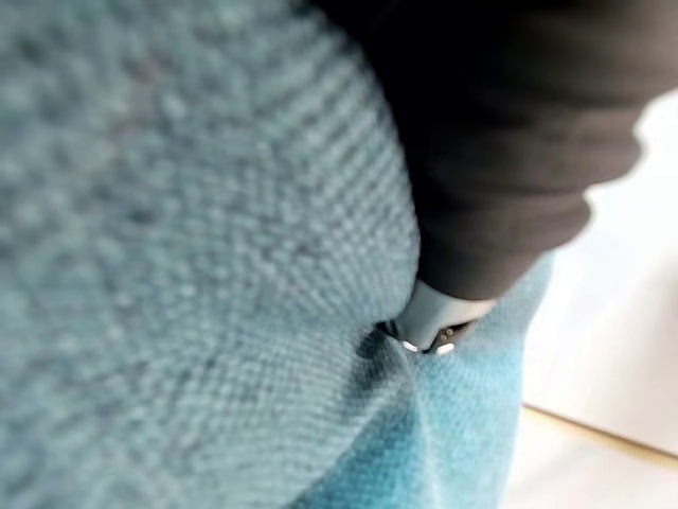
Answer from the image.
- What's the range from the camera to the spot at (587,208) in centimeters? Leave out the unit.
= 6.6
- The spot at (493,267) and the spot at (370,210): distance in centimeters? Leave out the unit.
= 3.1
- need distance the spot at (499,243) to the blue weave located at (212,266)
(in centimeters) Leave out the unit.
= 5.4
